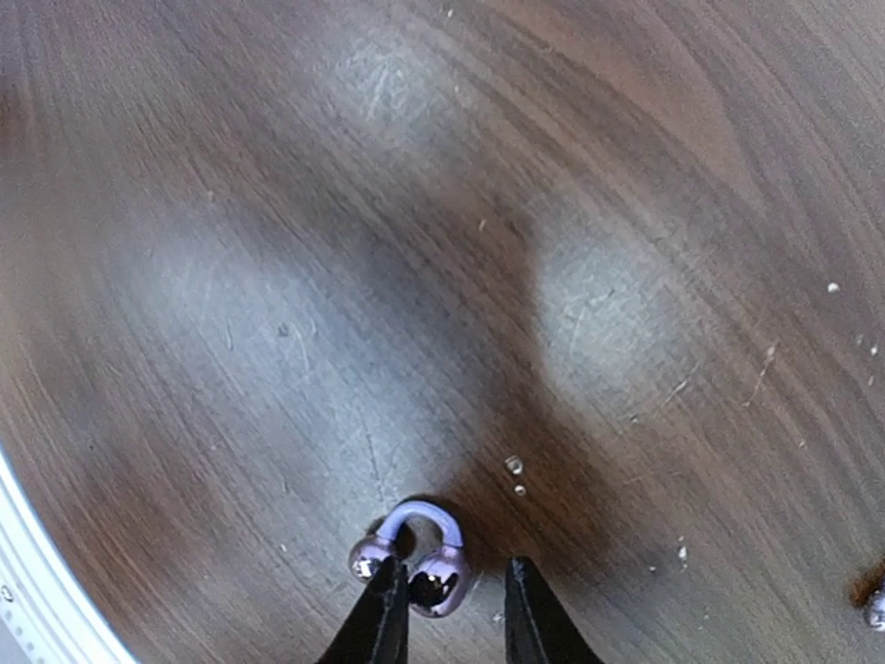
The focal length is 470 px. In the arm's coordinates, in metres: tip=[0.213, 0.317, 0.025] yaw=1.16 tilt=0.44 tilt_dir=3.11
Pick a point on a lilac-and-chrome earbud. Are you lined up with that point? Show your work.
Lilac-and-chrome earbud: pixel (440, 574)
Spot straight below the gripper: (459, 572)
Gap right in the image ~ -0.004 m
Gap up in the image ~ 0.000 m
Image right, in the arm's axes = (cos(yaw), sin(yaw)) = (cos(1.16), sin(1.16)) = (0.399, 0.917)
Image up, in the arm's axes = (-sin(yaw), cos(yaw)) = (-0.917, 0.399)
Move = gap right * image right + gap up * image up = -0.004 * (0.399, 0.917) + 0.000 * (-0.917, 0.399) = (-0.002, -0.004) m
Goal = tip + move = (0.213, 0.317) + (-0.002, -0.004) = (0.211, 0.313) m
Length of the move = sqrt((-0.002)**2 + (-0.004)**2) = 0.004 m
Lined up (within 0.02 m)? 0.004 < 0.02, so yes
